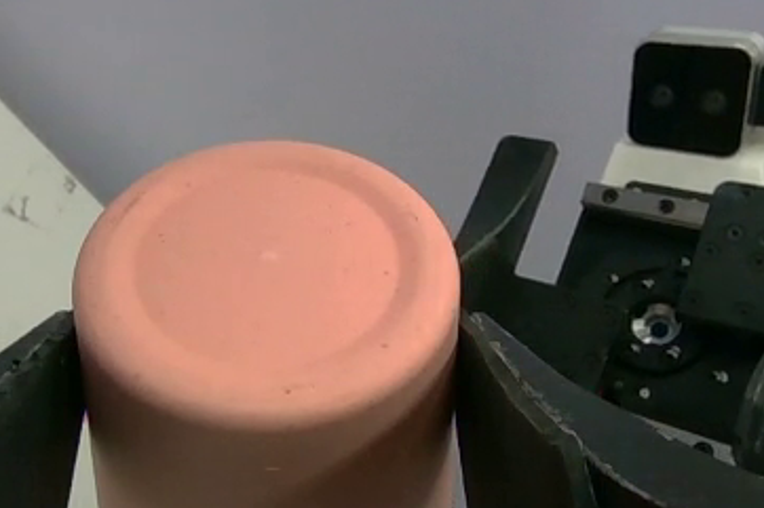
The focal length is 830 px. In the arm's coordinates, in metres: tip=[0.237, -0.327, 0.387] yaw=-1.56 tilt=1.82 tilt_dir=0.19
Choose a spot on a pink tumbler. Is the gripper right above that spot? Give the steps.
Pink tumbler: pixel (269, 285)
Where the gripper would land: (267, 376)
Offset right in the image ≈ -0.015 m
Offset up in the image ≈ -0.011 m (measured in the arm's xy plane; from this camera angle, the point appears above the landing spot)
Image right, in the arm's axes = (cos(yaw), sin(yaw)) = (cos(-1.56), sin(-1.56)) = (0.011, -1.000)
Image up, in the arm's axes = (-sin(yaw), cos(yaw)) = (1.000, 0.011)
Move = offset right · image right + offset up · image up = -0.015 · (0.011, -1.000) + (-0.011) · (1.000, 0.011) = (-0.011, 0.015) m
Goal = tip + move = (0.237, -0.327) + (-0.011, 0.015) = (0.226, -0.312) m
Distance to move = √((-0.011)² + 0.015²) = 0.019 m
Lined up (within 0.02 m)? 0.019 < 0.02, so yes
